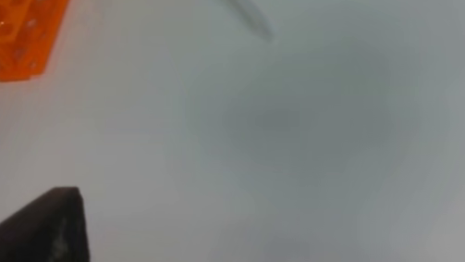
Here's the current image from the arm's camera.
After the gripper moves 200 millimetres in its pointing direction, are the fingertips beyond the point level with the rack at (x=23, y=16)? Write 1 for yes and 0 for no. 0
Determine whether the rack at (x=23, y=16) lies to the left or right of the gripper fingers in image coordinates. Left
